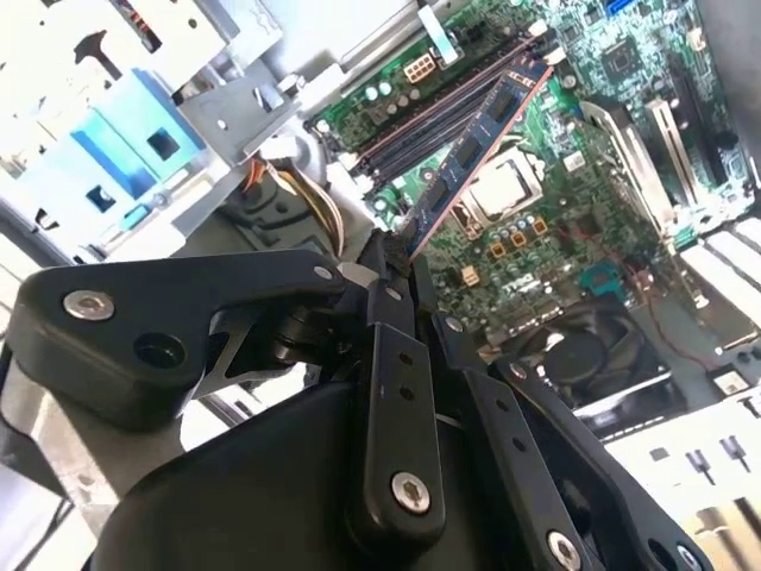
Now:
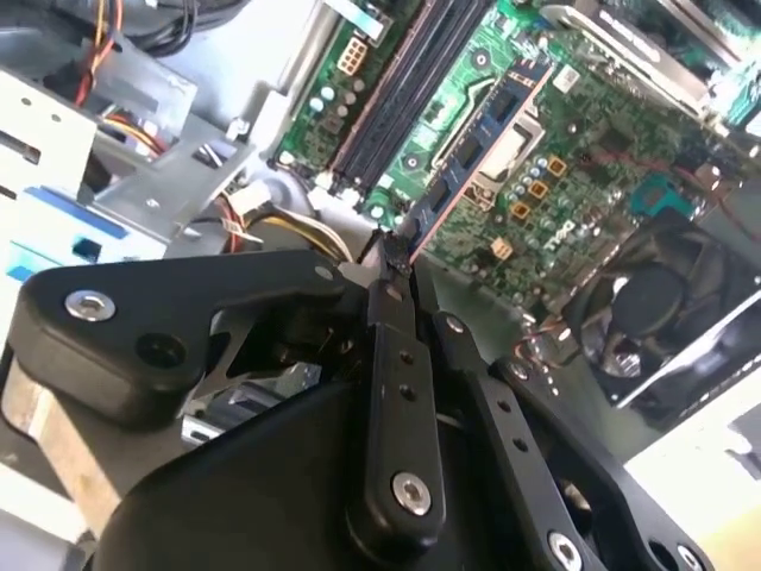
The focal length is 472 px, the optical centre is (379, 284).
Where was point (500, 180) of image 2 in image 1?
[492, 219]
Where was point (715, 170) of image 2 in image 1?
[650, 277]
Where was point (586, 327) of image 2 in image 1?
hidden
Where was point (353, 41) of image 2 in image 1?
[426, 56]
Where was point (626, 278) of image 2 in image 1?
[562, 335]
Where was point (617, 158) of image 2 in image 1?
[586, 239]
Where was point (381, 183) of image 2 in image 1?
[394, 182]
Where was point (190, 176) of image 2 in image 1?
[250, 112]
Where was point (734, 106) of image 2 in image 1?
[679, 234]
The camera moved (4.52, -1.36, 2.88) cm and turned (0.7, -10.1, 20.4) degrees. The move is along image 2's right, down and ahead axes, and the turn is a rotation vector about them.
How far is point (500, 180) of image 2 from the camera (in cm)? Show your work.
Same point in image 1: (492, 219)
Lens distortion: small
Without the rotation = (492, 219) rotated by (-0.7, 10.1, -20.4) degrees = (551, 169)
Shift in x = 551 - 500 = 51 px
Pixels from centre = 551 - 379 = 172 px
Depth = (focal length * move right - pixels from centre * move ahead) / shift = (472 * 4.52 - 172 * 2.88) / 51 = (2133.44 - 495.36) / 51 = 1638.08 / 51 = 32.1 cm
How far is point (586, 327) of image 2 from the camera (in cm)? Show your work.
Same point in image 1: hidden, so can't triangulate
Estimated depth ~ 29.0 cm
